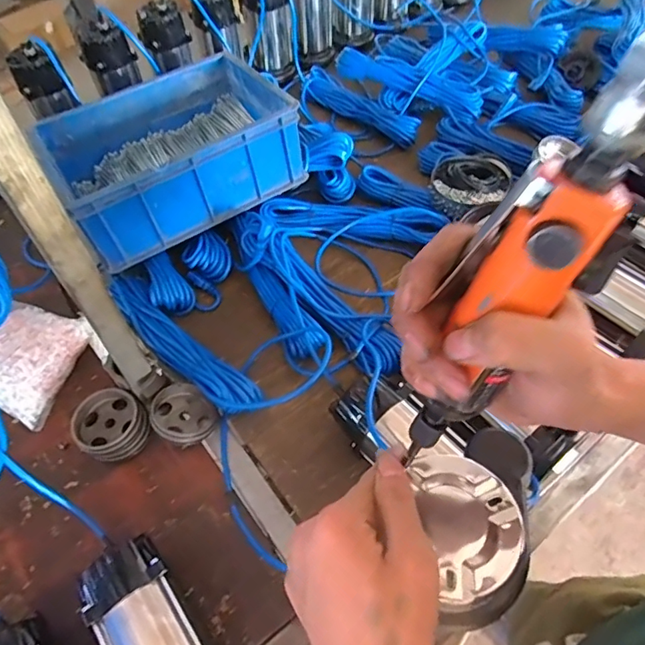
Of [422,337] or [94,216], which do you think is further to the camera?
[94,216]

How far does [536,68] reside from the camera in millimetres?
1215

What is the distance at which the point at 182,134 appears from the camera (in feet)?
3.330

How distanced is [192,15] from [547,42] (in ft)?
2.757

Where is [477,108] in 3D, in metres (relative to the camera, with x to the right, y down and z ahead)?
(0.336, -0.463, 1.090)

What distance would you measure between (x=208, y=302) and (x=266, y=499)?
1.198ft

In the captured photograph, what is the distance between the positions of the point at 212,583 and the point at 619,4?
1.673 meters

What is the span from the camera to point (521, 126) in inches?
43.42

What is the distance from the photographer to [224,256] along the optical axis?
2.864ft

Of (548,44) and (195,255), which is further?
(548,44)

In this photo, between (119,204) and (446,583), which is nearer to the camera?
(446,583)

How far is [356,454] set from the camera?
0.665 meters

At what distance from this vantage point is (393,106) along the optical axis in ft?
3.782

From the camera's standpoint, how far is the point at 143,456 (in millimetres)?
712

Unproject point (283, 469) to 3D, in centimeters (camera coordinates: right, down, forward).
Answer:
(-5.3, 19.8, 67.7)

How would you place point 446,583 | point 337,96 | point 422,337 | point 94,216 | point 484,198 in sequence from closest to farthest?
point 422,337 → point 446,583 → point 94,216 → point 484,198 → point 337,96

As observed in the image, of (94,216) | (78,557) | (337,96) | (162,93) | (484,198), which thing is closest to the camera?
(78,557)

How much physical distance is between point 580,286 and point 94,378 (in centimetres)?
75.7

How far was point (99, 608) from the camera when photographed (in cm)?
51.7

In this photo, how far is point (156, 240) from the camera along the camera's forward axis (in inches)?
33.33

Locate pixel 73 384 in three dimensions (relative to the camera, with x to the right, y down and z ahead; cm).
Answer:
(-39.3, 9.8, 79.2)

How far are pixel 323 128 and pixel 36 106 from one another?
57.7 centimetres

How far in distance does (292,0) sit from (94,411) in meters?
1.020
